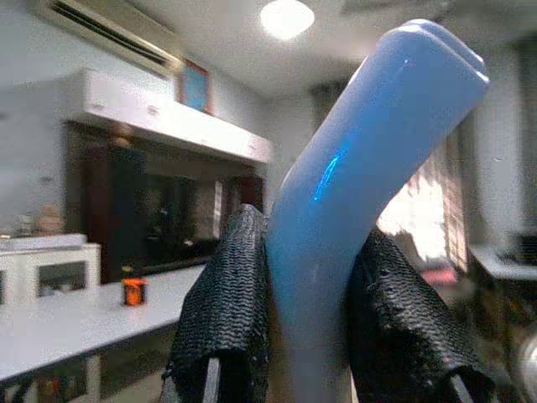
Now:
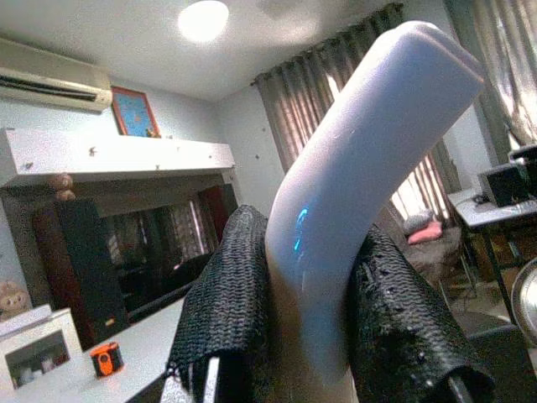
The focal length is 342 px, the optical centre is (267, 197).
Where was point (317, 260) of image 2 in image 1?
moved
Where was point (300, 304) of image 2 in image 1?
moved
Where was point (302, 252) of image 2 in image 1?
moved
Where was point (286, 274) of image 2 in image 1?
moved
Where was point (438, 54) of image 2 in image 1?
on the gripper
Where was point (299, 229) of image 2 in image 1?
moved
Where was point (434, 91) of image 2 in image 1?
moved
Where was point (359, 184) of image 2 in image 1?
moved
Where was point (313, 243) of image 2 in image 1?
moved
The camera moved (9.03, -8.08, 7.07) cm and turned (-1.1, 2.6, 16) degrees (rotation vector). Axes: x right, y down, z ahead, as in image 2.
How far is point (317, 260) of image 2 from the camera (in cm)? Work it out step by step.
Match in image 1: it moved, so can't triangulate
Estimated depth ≈ 6.7 cm
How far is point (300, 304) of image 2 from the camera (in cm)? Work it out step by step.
Match in image 1: it moved, so can't triangulate
Estimated depth ≈ 6.9 cm
